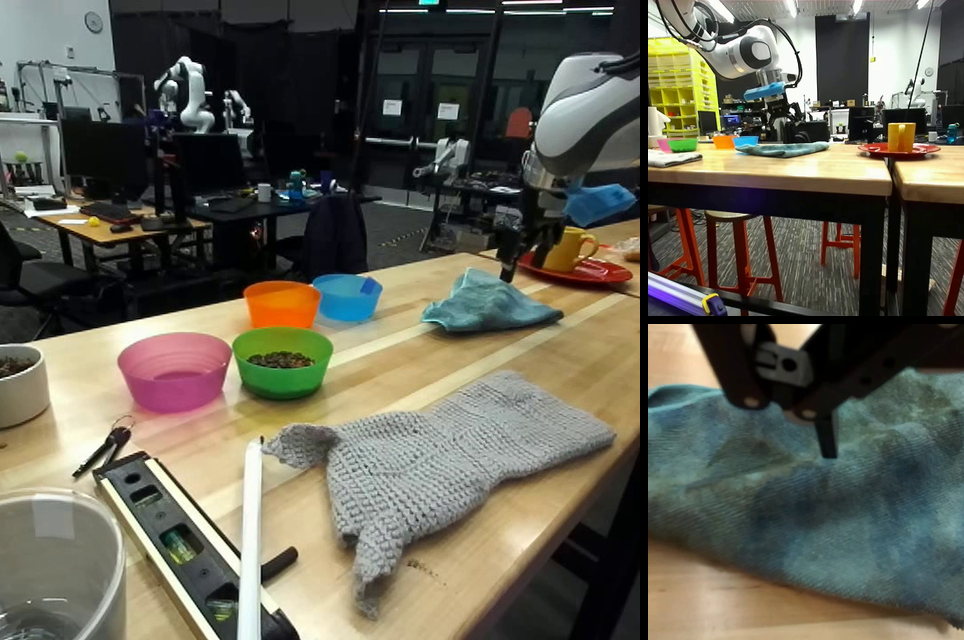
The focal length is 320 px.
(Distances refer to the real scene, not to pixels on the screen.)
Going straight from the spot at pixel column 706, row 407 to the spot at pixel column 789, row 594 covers 106 mm.
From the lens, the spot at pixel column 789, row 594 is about 161 mm away.
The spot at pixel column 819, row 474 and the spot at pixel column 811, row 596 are 61 mm apart.
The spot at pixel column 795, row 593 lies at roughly 161 mm from the camera.
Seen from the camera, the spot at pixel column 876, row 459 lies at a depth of 161 mm.
